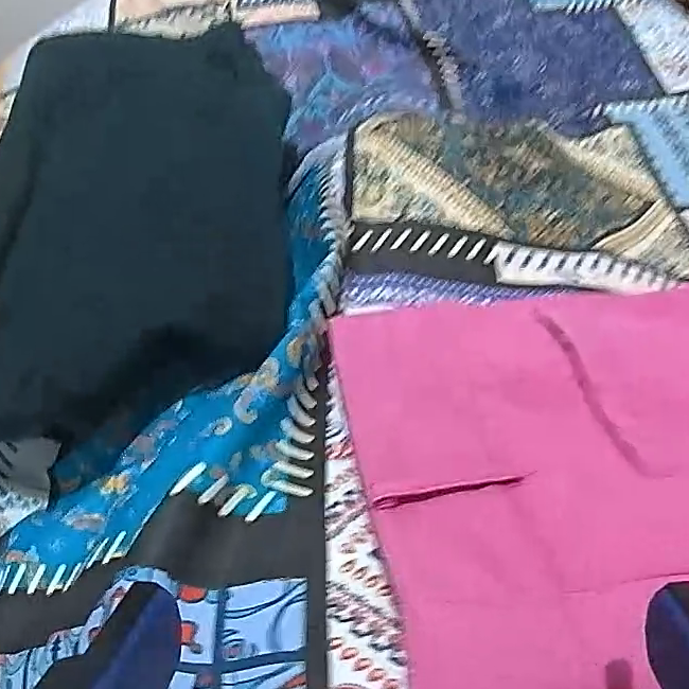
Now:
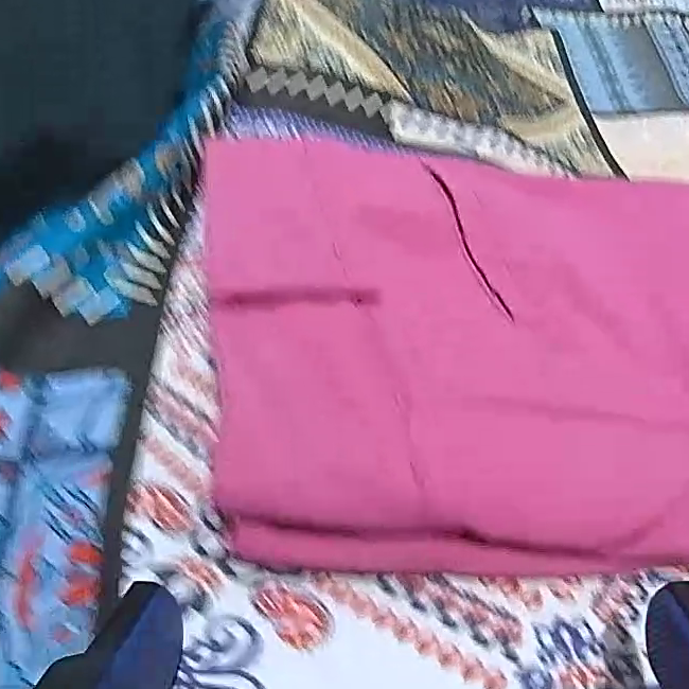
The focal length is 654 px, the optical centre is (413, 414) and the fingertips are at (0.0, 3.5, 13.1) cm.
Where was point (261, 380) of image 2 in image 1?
[432, 579]
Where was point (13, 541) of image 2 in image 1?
out of view
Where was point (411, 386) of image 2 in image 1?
[564, 561]
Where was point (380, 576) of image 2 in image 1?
out of view
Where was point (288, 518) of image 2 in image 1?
out of view
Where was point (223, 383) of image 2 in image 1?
[396, 583]
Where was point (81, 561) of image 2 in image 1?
out of view
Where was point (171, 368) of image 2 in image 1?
[343, 571]
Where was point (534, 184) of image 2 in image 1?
[640, 306]
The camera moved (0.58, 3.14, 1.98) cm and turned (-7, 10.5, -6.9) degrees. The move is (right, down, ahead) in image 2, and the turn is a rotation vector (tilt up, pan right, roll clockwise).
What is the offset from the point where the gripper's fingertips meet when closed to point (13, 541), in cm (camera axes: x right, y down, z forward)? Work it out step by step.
Match in image 1: out of view, so can't triangulate
Depth by eye ≈ 13.0 cm
Right of the camera ≈ -9.4 cm
Down from the camera ≈ 3.0 cm
From the fingertips = (right, down, depth) - fingertips = (-9.4, 3.0, 13.0) - (0.0, 3.5, 13.1) = (-9.4, -0.5, -0.1) cm
If I closed now, would that point be between the fingertips? no
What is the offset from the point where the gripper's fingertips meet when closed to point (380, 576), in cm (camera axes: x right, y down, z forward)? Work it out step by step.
Match in image 1: out of view, so can't triangulate
Depth by eye ≈ 13.5 cm
Right of the camera = (x - centre x) * depth / focal length = (380 - 413) * 13.5 / 654 = -0.7 cm
Down from the camera = (y - centre y) * depth / focal length = (576 - 414) * 13.5 / 654 = 3.3 cm
From the fingertips = (right, down, depth) - fingertips = (-0.7, 3.3, 13.5) - (0.0, 3.5, 13.1) = (-0.7, -0.2, 0.4) cm
If I closed now, would that point be between the fingertips? yes
